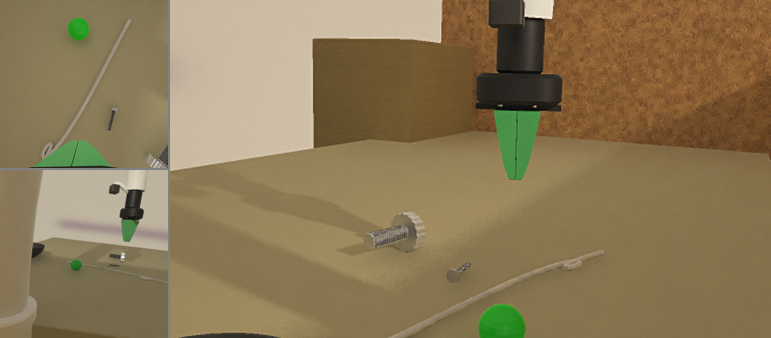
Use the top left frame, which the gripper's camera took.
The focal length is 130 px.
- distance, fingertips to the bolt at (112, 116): 114mm
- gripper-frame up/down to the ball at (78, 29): 160mm up
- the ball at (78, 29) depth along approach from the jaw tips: 73mm
